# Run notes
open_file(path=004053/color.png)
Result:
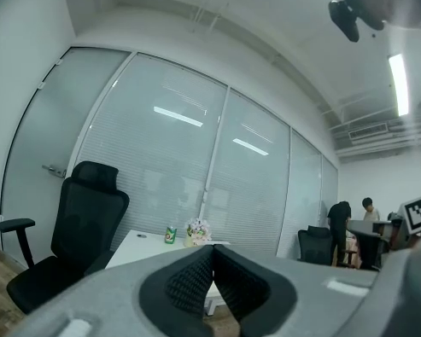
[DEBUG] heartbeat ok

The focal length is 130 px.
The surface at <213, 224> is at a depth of one hundred seven centimetres.
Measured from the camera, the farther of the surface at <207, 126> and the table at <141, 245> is the surface at <207, 126>.
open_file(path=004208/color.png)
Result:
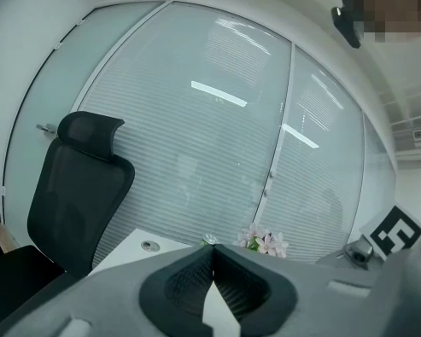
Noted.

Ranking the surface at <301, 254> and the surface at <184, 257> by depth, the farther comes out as the surface at <301, 254>.
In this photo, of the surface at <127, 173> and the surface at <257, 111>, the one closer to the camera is the surface at <127, 173>.
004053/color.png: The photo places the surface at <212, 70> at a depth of one hundred thirty-six centimetres.
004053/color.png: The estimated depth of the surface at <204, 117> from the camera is one hundred twenty-one centimetres.
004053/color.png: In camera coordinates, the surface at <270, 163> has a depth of one hundred forty-six centimetres.
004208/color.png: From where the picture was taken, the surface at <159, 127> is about fifty-seven centimetres away.
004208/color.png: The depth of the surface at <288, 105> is sixty-seven centimetres.
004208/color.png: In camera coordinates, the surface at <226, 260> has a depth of eight centimetres.
